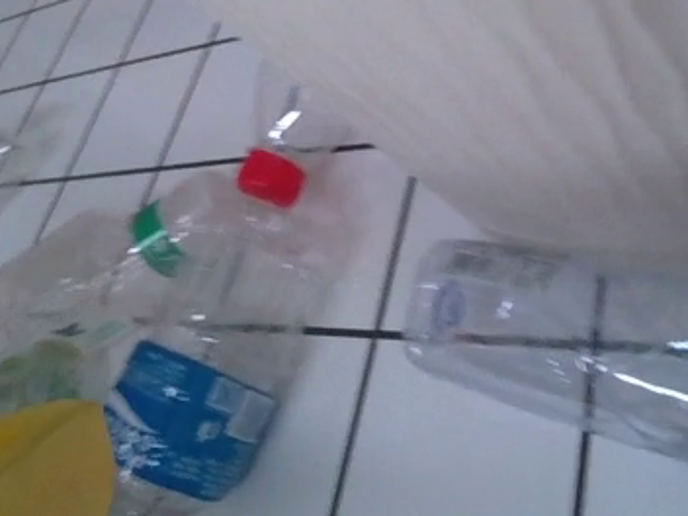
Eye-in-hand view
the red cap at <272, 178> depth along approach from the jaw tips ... 25.6 centimeters
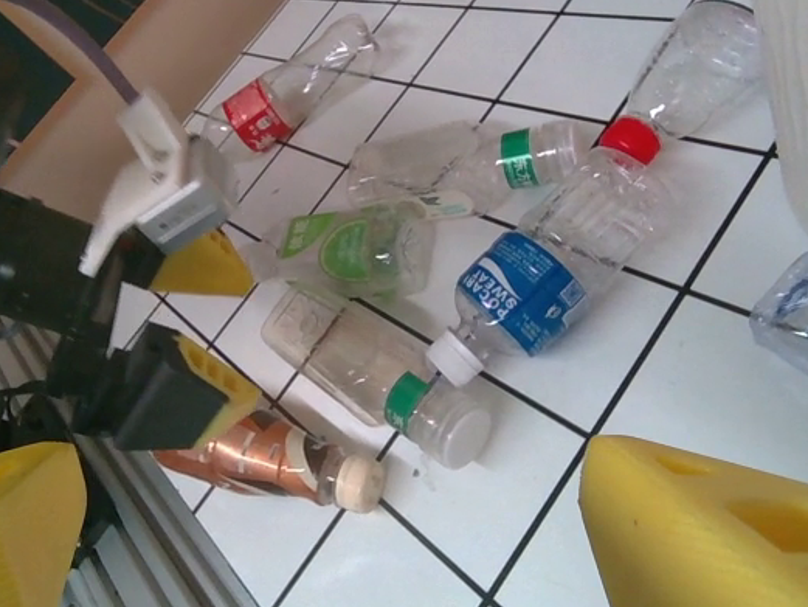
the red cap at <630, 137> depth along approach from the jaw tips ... 28.9 centimeters
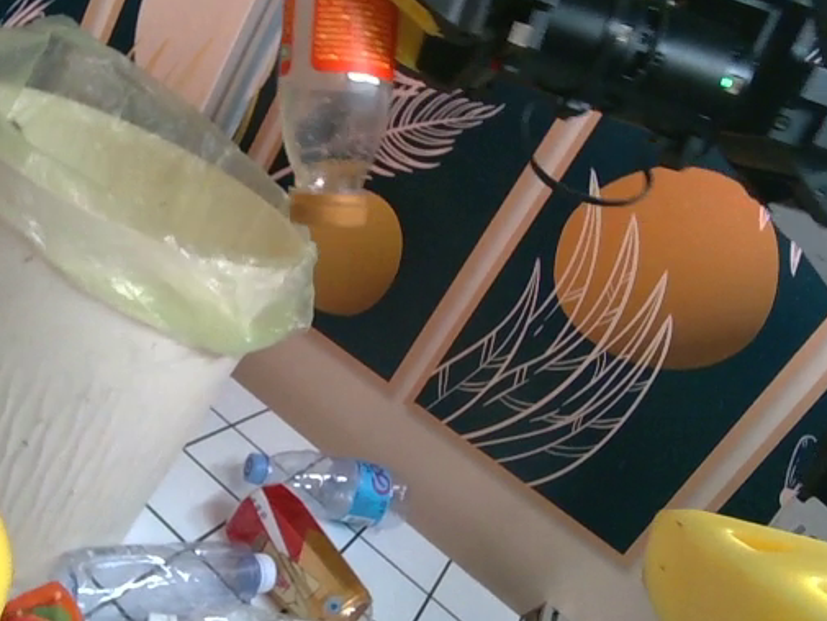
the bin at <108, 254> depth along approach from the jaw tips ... 25.3 centimeters
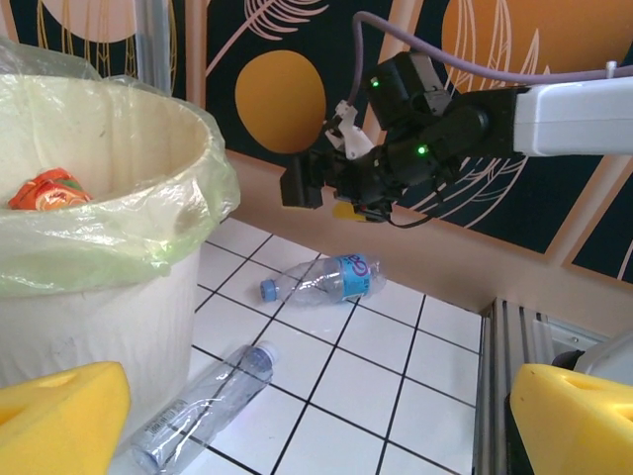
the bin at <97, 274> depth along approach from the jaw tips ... 13.1 centimeters
